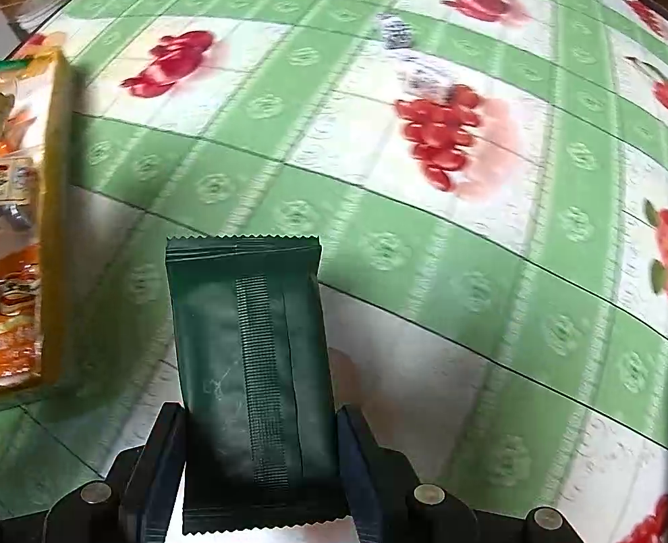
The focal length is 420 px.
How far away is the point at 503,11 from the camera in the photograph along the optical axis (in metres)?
0.305

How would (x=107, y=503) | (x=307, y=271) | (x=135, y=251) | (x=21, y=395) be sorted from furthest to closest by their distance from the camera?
(x=135, y=251) > (x=21, y=395) > (x=307, y=271) > (x=107, y=503)

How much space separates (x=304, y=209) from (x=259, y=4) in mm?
232

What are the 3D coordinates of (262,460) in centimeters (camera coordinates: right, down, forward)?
(-1.9, 5.5, 10.9)

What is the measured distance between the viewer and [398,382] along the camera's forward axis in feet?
0.591

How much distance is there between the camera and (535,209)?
0.217 meters

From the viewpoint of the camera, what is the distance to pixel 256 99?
0.839 ft

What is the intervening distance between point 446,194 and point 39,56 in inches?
13.67

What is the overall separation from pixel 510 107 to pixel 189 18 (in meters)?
0.279

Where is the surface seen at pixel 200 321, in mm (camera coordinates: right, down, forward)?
(-41, 15, 121)

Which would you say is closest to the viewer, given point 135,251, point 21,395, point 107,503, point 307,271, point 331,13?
point 107,503

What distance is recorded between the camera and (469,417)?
0.568ft

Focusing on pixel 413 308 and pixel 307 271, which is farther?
pixel 413 308

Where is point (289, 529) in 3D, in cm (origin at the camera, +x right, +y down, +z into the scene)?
(-1.5, 11.1, 15.4)

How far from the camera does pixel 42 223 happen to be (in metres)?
0.182

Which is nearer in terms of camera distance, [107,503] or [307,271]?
[107,503]

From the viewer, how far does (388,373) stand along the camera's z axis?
0.182 metres

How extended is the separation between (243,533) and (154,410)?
0.073 metres

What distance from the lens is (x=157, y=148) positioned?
243 mm

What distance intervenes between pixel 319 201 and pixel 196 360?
4.95 inches

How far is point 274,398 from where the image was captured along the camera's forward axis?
4.59 inches

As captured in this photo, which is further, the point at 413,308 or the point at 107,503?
the point at 413,308

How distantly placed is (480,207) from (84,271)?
226 millimetres
